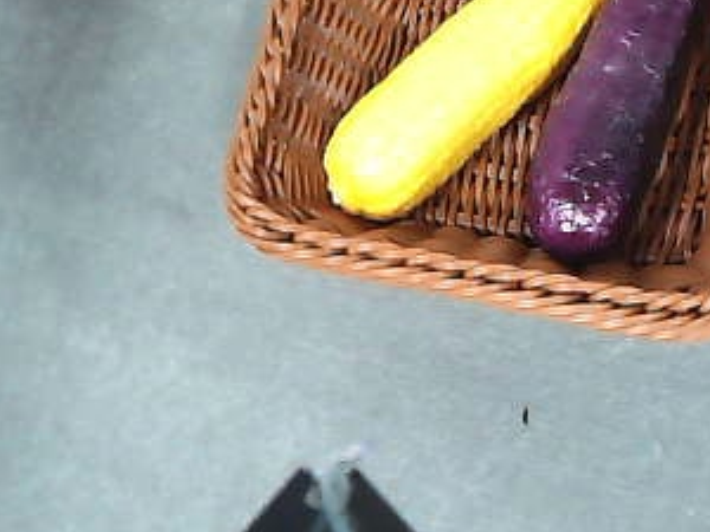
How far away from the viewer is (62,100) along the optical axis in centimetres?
48.4

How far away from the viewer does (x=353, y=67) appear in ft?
1.368

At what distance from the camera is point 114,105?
475mm

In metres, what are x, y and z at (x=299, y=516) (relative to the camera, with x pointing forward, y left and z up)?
(0.110, 0.006, -0.026)

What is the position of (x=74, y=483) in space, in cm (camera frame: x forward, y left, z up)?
(43.2, 11.4, -8.9)

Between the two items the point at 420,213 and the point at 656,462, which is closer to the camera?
the point at 656,462

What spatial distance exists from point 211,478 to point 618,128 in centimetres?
20.2

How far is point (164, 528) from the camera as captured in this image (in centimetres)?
41.5

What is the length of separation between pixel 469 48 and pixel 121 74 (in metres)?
0.179

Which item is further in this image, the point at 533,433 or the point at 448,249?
the point at 533,433

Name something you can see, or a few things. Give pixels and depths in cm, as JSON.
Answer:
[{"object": "basket", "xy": [297, 195], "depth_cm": 39.0}, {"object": "yellow vegetable", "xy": [467, 79], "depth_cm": 37.2}, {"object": "eggplant", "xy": [649, 29], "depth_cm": 36.1}]

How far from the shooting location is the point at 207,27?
18.57 inches

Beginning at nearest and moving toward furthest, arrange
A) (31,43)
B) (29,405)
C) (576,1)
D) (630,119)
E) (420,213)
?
(630,119), (576,1), (420,213), (29,405), (31,43)

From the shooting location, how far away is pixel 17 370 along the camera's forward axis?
0.454 metres

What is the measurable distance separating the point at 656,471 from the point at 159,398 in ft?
0.637

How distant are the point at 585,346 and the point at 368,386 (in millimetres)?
83

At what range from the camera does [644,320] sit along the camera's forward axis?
0.319 meters

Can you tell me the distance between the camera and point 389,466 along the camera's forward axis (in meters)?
0.396
